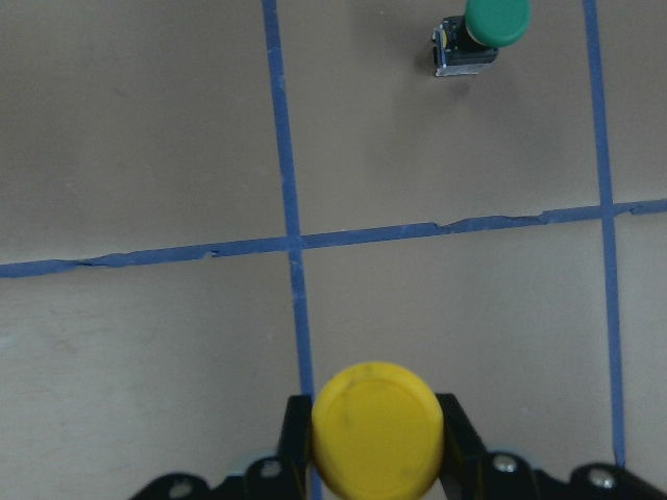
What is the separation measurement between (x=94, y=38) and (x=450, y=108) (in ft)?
0.834

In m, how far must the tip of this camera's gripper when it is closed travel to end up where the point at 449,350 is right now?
0.219

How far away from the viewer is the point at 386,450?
5.35 inches

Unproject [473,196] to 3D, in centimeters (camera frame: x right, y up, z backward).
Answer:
(10.2, 4.0, -36.0)

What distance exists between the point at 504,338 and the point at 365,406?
0.850 ft

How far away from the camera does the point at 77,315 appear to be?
34.1cm

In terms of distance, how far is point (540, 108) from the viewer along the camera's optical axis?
0.360 m

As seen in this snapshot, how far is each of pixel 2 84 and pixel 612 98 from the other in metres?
0.437

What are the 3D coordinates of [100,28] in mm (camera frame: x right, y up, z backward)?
(-161, 152, -331)

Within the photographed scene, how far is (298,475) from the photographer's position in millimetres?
116

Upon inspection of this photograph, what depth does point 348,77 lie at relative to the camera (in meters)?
0.347

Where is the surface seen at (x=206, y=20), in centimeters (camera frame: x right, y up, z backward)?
(-9.0, 16.0, -33.7)

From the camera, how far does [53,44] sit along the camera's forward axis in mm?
329

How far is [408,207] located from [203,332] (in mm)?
174

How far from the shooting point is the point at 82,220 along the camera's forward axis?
1.107 ft

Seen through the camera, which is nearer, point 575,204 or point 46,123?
point 46,123

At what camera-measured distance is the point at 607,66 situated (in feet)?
1.188

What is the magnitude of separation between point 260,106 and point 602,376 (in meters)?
0.331

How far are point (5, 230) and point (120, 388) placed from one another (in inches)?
5.32

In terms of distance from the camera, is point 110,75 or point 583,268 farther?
point 583,268

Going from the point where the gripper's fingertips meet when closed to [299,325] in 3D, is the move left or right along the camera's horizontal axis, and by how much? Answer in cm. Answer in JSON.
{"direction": "left", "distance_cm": 3.8}

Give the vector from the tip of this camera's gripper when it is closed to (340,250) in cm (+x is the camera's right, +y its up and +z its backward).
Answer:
(-0.8, 5.7, -19.4)

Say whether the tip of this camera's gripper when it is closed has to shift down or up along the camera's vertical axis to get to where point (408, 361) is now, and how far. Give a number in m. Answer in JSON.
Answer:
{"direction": "down", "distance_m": 0.026}

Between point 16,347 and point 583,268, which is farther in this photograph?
point 583,268

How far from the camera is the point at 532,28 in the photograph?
35.5 cm
